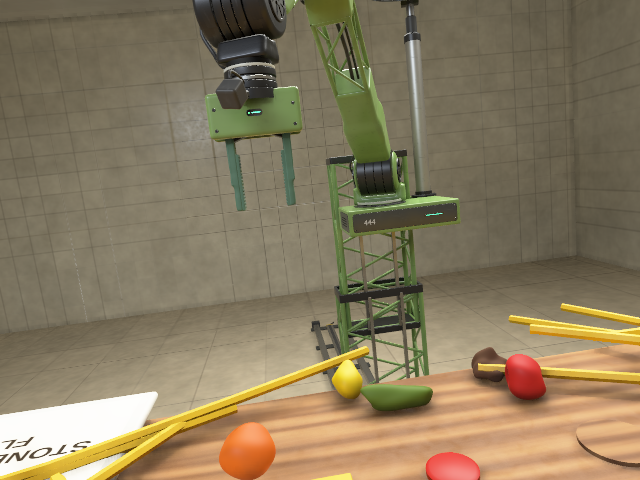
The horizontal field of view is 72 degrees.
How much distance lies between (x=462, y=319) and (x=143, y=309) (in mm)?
3336

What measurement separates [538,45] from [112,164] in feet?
15.803

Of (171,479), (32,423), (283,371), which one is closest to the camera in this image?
(171,479)

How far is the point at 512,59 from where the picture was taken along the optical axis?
4922mm

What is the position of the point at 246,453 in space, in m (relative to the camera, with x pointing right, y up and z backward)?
(-0.091, -0.263, -0.544)

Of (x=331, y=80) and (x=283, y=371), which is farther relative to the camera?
(x=283, y=371)

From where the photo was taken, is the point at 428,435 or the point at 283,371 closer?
the point at 428,435

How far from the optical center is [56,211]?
15.097ft

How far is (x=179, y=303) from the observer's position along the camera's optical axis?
16.010 ft

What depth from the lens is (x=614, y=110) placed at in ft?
14.742

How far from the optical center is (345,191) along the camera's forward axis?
491.6 cm

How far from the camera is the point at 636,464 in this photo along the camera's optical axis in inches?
22.30

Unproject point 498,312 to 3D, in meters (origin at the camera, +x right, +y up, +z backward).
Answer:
(1.504, -0.611, -3.722)

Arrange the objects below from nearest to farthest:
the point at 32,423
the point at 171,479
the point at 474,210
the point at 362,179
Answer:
the point at 171,479 → the point at 32,423 → the point at 362,179 → the point at 474,210

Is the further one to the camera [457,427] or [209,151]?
[209,151]

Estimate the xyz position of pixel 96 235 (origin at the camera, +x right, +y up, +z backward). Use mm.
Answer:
(-2368, 48, -4680)

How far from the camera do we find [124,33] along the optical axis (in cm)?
444.0

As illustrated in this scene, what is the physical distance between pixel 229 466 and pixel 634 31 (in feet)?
17.142

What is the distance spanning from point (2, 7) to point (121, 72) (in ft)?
3.492

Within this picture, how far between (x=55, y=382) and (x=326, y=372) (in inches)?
80.83

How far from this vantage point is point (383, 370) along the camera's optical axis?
290.2 cm

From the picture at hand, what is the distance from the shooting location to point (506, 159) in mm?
5075

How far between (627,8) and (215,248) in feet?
15.439
